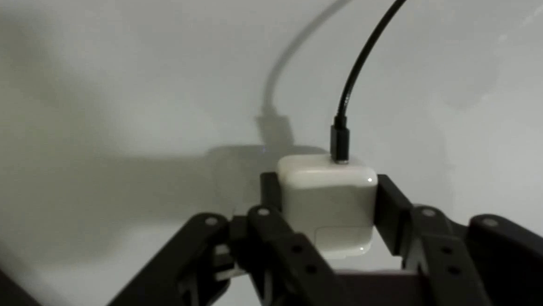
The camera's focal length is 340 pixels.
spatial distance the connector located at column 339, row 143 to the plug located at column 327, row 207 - 0.03 metres
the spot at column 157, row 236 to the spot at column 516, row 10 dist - 0.23 metres
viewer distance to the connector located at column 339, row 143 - 0.16 metres
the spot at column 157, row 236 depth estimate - 0.20 metres
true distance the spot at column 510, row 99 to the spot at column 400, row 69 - 0.06 metres
